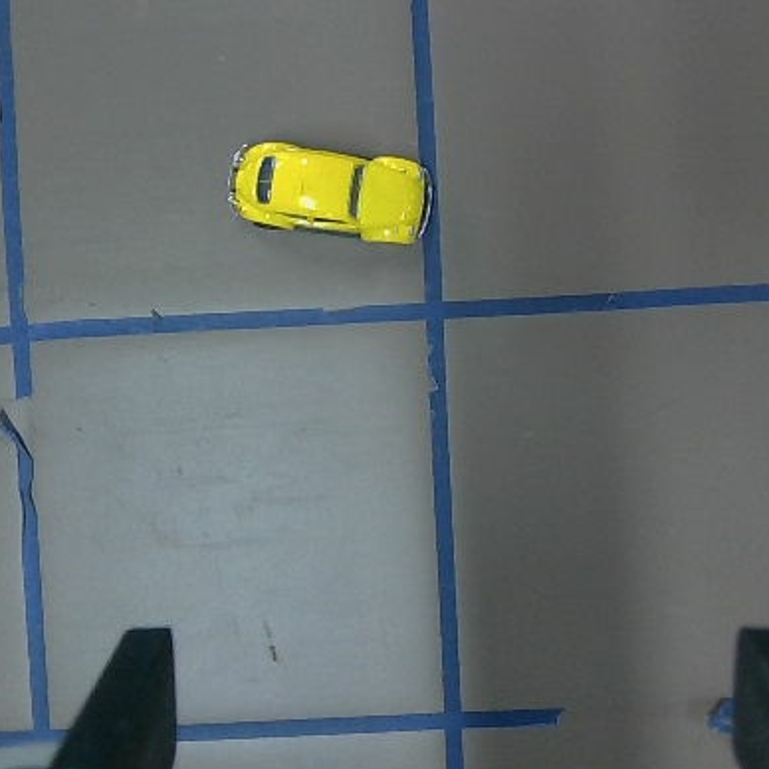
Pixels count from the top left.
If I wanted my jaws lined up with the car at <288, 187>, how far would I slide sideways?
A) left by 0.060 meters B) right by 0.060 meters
A
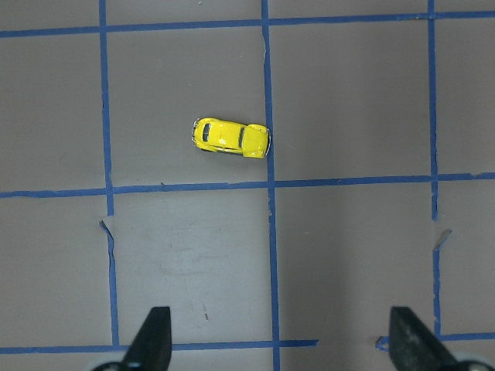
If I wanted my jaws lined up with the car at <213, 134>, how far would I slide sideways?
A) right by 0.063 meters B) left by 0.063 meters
B
